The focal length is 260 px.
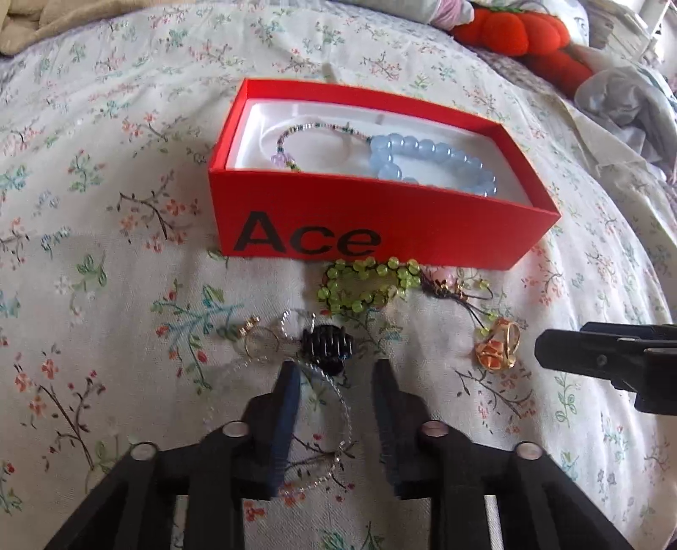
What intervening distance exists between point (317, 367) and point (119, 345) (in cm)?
9.7

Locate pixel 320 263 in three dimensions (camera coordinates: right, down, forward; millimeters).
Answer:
(-11, -12, 169)

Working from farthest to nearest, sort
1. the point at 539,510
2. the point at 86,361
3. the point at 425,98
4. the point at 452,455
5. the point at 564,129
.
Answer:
1. the point at 564,129
2. the point at 425,98
3. the point at 86,361
4. the point at 452,455
5. the point at 539,510

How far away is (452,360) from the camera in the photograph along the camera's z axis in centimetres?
14.5

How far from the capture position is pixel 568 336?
0.110m

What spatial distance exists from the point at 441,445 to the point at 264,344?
0.306 feet

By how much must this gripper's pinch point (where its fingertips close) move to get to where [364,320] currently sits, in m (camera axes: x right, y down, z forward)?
(0.013, -0.017, 0.024)

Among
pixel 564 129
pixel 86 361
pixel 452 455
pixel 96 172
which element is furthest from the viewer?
pixel 564 129

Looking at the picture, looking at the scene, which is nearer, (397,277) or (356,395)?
(356,395)

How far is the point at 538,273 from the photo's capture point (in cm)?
19.4

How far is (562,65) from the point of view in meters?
0.503

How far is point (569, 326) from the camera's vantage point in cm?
17.9

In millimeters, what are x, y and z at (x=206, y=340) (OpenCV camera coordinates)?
(-61, 26, 131)

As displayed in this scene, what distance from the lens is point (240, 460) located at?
0.065 metres

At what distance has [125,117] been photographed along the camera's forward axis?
0.618 ft

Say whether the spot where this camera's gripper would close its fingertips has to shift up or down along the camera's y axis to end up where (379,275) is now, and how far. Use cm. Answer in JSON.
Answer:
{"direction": "up", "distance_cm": 3.9}

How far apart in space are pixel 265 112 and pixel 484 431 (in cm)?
21.1

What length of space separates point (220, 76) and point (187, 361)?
1.004 ft

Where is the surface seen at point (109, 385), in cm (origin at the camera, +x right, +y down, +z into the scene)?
(-10.5, 4.6, 10.7)

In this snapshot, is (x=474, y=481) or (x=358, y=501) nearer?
(x=474, y=481)

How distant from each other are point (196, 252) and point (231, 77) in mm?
238

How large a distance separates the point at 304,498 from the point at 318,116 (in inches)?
7.97

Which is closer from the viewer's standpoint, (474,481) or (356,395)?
(474,481)

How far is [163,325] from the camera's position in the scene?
0.128m

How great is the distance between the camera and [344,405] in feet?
0.438

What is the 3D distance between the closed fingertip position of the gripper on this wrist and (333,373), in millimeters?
11

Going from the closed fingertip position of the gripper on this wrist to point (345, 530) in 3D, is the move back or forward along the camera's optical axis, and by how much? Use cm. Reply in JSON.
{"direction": "back", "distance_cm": 3.1}
